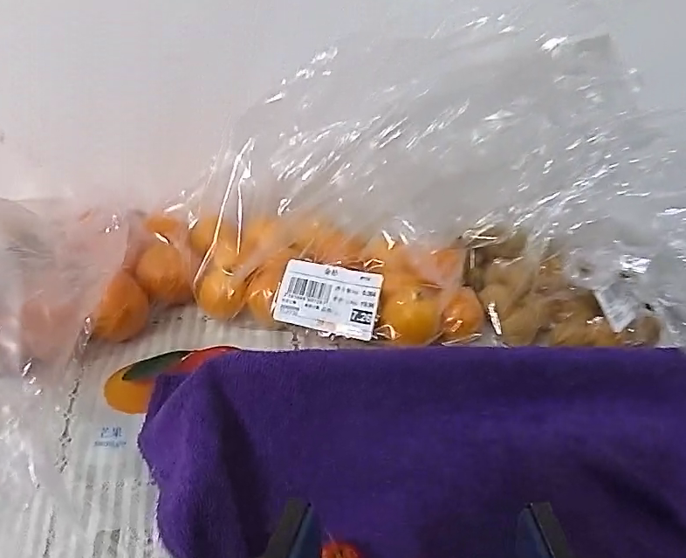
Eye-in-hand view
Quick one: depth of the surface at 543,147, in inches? 12.8 in
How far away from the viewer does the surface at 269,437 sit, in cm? 22.8 cm
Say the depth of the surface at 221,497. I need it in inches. 7.3 in
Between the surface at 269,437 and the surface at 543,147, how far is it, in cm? 24.4 cm
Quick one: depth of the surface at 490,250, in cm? 33.0 cm
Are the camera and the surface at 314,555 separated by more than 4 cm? yep
